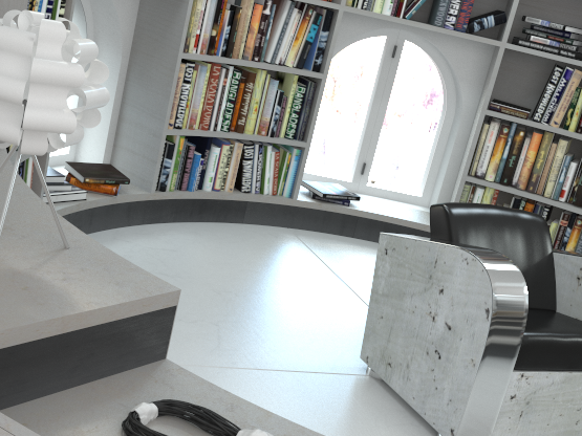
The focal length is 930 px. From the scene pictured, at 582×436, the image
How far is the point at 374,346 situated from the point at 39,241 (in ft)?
5.74

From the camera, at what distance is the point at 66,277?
1991 millimetres

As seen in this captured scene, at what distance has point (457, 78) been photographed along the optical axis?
5.60m

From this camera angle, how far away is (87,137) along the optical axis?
490cm

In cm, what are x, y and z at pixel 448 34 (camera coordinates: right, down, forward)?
(87, -102, 519)

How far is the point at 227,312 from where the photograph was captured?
389 centimetres

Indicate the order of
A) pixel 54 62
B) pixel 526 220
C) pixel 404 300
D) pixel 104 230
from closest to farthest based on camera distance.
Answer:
pixel 54 62, pixel 404 300, pixel 526 220, pixel 104 230

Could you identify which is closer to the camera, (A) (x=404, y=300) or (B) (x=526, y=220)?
(A) (x=404, y=300)

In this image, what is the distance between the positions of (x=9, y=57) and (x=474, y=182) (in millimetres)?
3864

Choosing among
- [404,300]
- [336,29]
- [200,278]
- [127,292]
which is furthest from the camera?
[336,29]

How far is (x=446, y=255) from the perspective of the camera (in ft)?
10.7

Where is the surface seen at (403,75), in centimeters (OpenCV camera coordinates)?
(384, -488, 3219)

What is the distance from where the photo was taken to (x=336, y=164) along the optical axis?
32.4 metres

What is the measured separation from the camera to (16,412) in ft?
5.73

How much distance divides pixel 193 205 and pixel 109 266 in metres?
2.88

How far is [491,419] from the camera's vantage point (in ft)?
10.4

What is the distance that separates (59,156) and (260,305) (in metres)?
1.49

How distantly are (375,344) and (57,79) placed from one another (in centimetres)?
205

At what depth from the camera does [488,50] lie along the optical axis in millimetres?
5541

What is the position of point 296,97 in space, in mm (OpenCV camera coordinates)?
(28, -663, 5148)

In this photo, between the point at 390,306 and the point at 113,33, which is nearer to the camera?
the point at 390,306

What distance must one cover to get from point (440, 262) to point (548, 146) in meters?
2.26

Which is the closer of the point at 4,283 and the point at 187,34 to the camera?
the point at 4,283
